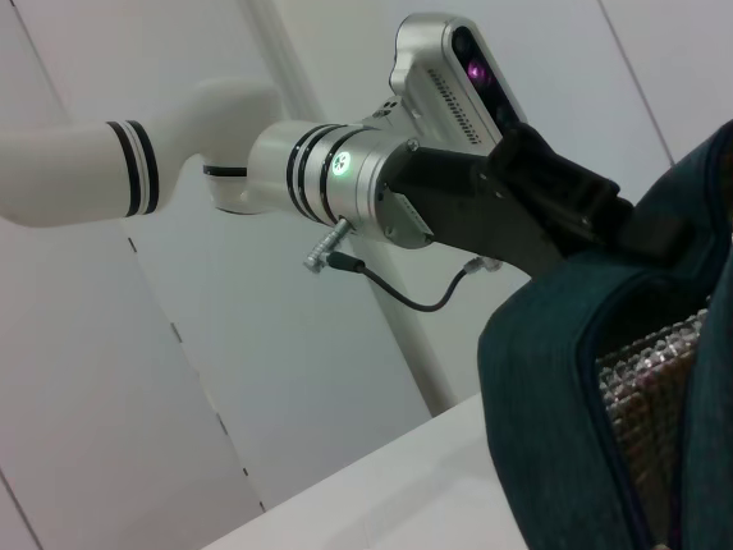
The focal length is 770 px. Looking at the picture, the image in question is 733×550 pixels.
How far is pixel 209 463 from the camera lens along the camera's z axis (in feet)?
3.78

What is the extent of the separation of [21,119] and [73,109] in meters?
0.08

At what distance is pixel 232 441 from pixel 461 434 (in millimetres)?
643

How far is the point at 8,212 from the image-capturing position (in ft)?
1.34

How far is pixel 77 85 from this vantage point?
126.5cm

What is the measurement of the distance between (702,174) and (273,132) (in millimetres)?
240

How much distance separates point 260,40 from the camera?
131.6 centimetres

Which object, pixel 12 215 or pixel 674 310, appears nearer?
pixel 674 310

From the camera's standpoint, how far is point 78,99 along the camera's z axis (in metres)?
1.26

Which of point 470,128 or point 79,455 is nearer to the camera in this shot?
point 470,128

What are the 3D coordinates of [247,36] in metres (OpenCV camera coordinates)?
(-0.200, -0.401, 1.315)

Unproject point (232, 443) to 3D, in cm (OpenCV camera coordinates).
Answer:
(-20.2, 25.4, 116.8)

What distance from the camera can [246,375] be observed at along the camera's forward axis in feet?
3.90

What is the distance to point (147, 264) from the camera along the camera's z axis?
1178 millimetres

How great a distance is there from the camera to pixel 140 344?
1155mm

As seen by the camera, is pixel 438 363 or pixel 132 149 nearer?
pixel 132 149

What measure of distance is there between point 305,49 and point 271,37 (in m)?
0.10

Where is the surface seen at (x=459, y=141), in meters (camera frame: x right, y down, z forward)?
(0.051, -0.073, 0.426)

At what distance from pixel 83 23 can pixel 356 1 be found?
1.674 feet

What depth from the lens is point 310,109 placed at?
51.05 inches

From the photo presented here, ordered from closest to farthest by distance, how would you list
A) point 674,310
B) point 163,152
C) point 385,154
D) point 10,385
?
point 674,310 < point 385,154 < point 163,152 < point 10,385

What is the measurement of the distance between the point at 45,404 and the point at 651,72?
902 millimetres

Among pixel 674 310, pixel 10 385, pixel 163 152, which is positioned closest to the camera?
pixel 674 310
